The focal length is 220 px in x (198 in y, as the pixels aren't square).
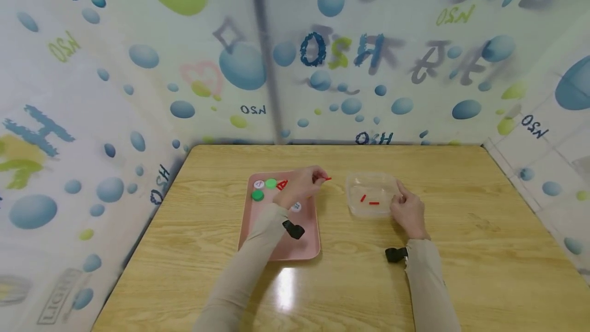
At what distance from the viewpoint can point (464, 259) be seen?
486 mm

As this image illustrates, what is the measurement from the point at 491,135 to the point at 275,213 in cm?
72.8

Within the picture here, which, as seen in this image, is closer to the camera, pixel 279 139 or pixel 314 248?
pixel 314 248

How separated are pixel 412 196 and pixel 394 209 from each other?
0.056 meters

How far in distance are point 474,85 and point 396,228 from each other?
0.468 metres

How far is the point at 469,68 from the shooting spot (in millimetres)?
548

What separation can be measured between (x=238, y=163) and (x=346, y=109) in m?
0.395

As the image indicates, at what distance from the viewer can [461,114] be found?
64.4cm

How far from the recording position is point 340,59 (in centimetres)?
55.0

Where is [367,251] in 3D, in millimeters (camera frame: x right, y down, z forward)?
(158, 223, 508)

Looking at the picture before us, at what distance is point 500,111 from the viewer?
24.27 inches

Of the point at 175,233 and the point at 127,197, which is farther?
the point at 175,233

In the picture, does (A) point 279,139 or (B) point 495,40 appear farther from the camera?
(A) point 279,139

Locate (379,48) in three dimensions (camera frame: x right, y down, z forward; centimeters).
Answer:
(19.1, -31.1, 52.3)

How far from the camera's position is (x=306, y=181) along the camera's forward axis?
0.492m

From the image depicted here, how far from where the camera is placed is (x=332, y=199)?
2.001ft

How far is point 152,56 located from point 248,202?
1.503 feet

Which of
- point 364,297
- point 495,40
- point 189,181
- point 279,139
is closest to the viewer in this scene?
point 364,297

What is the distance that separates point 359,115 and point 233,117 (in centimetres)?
39.9

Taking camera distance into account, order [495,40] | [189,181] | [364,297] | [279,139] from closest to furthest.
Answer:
[364,297]
[495,40]
[189,181]
[279,139]

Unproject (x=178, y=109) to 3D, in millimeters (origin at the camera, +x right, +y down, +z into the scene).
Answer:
(-365, -188, 660)

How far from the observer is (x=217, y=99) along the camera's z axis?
2.116 feet

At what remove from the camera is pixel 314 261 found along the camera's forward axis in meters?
0.500
